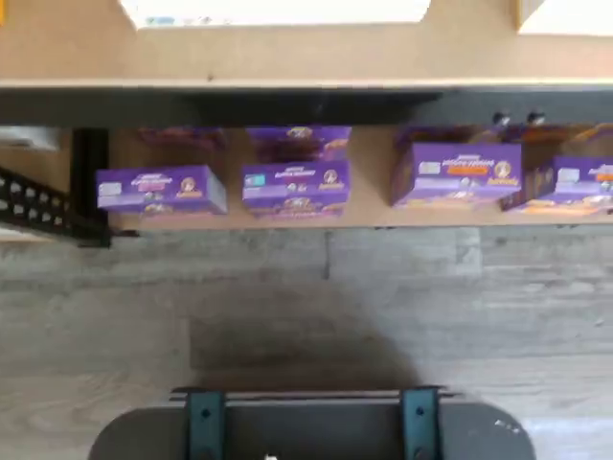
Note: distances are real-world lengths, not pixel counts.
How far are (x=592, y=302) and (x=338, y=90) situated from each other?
84.4cm

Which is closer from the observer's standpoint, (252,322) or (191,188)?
(191,188)

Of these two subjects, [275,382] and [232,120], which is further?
[275,382]

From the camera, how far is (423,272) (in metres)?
0.986

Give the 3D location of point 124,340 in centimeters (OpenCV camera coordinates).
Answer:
(-32.1, 16.9, 97.7)

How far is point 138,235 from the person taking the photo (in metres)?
0.991

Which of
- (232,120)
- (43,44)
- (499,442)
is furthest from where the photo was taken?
(499,442)

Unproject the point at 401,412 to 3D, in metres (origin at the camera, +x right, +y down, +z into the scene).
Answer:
(0.094, 0.186, 0.627)

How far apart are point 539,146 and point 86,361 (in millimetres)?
813

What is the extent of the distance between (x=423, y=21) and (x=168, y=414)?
1.712 ft

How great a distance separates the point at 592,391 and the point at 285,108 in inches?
34.33

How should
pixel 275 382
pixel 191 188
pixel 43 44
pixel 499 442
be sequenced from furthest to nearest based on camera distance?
pixel 275 382 > pixel 191 188 > pixel 499 442 > pixel 43 44

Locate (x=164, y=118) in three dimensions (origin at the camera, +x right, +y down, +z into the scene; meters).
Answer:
(-0.087, -0.070, 0.334)

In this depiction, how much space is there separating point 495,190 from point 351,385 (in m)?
0.418

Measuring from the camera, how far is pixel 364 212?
3.051 feet

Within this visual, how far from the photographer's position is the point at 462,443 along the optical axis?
0.650m

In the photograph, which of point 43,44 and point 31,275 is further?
point 31,275

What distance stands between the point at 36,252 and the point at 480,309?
761 millimetres

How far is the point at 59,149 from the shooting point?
915 millimetres

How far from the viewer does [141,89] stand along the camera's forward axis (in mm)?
296

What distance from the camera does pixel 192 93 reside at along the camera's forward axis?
300 millimetres

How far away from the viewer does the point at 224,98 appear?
0.306 meters

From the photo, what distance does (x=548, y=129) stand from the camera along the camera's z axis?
0.840m
